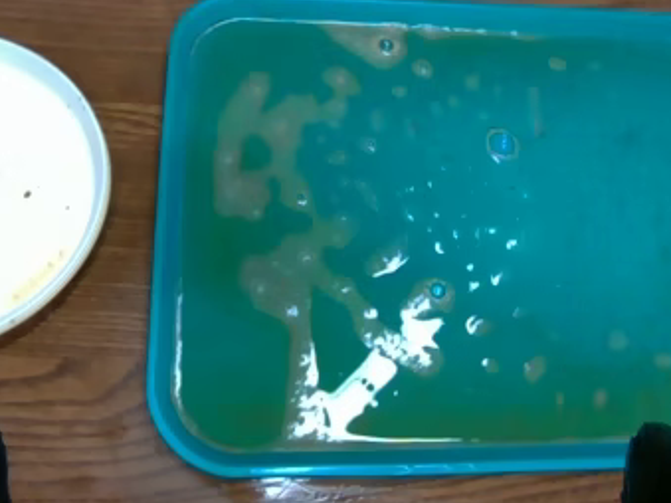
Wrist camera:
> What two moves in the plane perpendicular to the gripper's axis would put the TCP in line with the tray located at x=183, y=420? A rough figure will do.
It's 7 centimeters to the left and 16 centimeters down in the gripper's frame.
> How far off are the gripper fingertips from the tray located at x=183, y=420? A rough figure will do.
That's about 25 centimeters.
